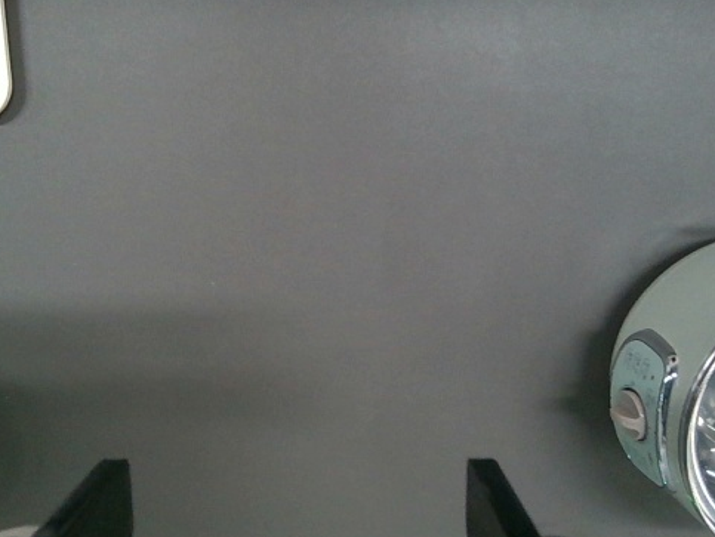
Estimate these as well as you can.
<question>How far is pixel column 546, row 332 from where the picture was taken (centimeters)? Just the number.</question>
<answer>53.1</answer>
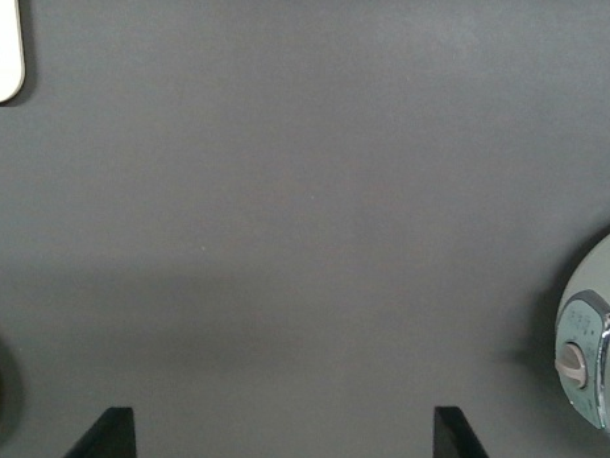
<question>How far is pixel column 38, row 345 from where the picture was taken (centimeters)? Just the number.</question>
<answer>56.2</answer>
